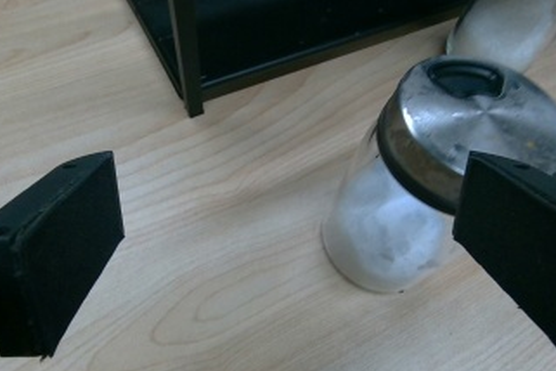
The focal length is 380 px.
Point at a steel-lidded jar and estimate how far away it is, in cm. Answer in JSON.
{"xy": [465, 106], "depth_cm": 11.6}
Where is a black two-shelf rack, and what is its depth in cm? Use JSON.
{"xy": [246, 18], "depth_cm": 27.9}
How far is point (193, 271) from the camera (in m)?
0.19
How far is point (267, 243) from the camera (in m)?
0.20
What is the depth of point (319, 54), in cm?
26.9
